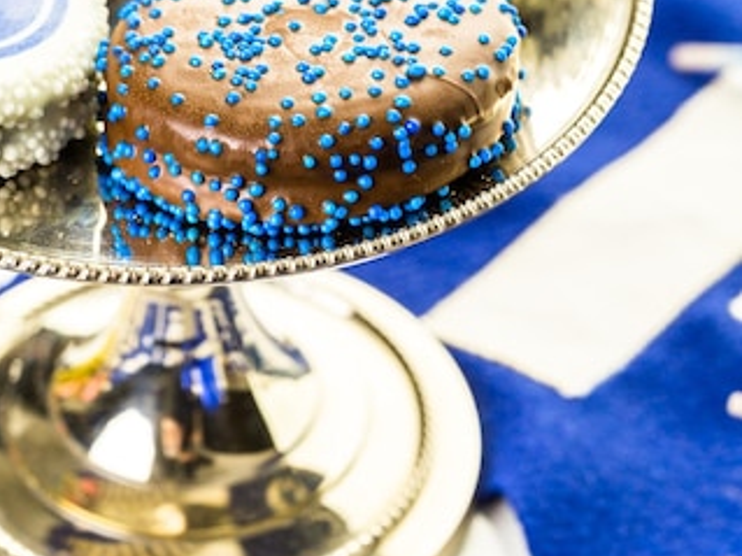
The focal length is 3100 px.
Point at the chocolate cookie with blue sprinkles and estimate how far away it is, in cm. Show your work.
Location: (310, 84)
Edges: (105, 122), (519, 47)
Apparent size = sqrt((519 - 105)^2 + (122 - 47)^2) = 421 px
Physical size: about 5.0 cm
Distance from the camera = focal length * physical size / apparent size = 3100 * 5.0 / 421 = 36.8 cm
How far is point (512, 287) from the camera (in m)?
0.446
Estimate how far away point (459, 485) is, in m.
0.420
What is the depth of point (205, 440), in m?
0.424
